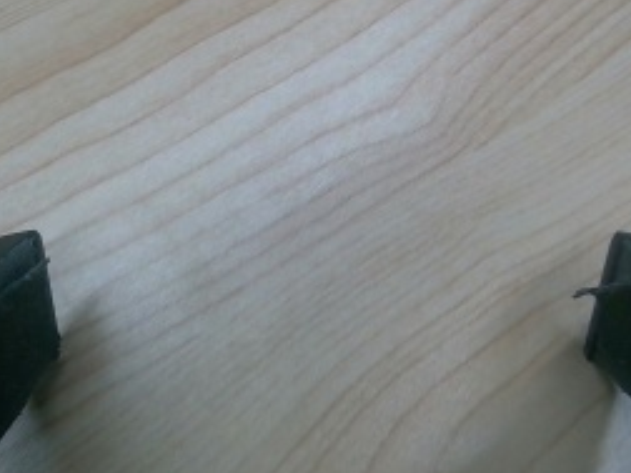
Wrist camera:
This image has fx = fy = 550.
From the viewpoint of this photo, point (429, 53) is 128 millimetres away.
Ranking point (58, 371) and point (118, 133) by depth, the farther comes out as point (118, 133).
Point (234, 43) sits 126 millimetres from the camera.
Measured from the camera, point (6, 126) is 112 millimetres away.
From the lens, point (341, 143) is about 116 millimetres away.
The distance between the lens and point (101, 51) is 123 millimetres.
